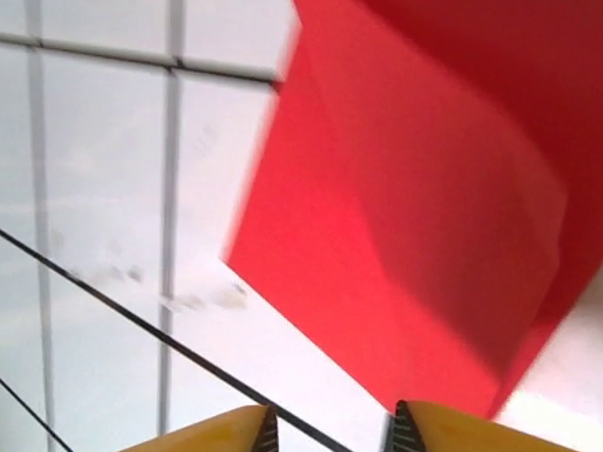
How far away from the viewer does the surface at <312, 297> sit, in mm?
155
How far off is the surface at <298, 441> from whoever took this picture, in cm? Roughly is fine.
17
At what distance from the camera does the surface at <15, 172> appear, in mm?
274
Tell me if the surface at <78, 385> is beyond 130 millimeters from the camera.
Yes.
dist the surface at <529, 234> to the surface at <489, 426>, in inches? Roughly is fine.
2
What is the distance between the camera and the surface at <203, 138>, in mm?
176
